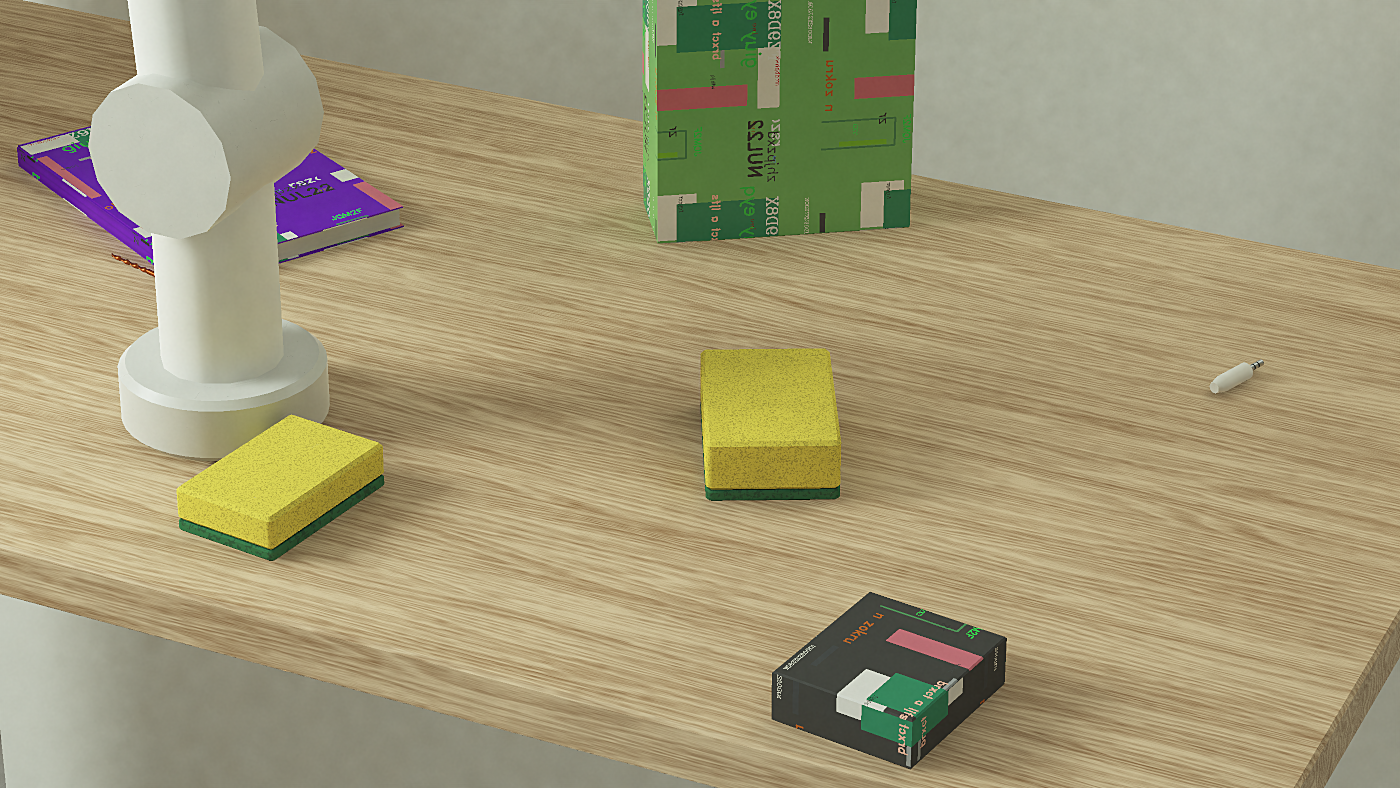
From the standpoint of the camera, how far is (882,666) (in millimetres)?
1658

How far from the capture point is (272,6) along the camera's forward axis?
2.592m

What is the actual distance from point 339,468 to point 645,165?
15.13 inches

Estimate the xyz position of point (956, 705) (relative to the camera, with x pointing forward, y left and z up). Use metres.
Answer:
(1.654, -0.115, -0.140)

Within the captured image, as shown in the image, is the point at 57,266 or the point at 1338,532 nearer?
the point at 1338,532

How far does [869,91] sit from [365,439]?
403 mm

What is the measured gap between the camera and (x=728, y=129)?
208.0cm

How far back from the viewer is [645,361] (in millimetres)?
1979

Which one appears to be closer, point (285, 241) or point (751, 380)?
point (751, 380)

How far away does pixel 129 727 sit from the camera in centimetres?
296.4

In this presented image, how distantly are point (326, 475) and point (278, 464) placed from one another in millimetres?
27

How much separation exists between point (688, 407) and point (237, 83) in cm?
29.9

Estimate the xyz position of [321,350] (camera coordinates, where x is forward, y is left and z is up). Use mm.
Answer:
(1916, 197, 23)

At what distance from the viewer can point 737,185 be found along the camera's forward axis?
82.57 inches

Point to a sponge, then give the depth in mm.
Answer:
[769,425], 1845 mm

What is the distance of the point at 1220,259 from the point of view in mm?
2092

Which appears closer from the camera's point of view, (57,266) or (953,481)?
(953,481)

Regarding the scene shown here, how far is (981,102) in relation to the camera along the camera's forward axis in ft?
7.794
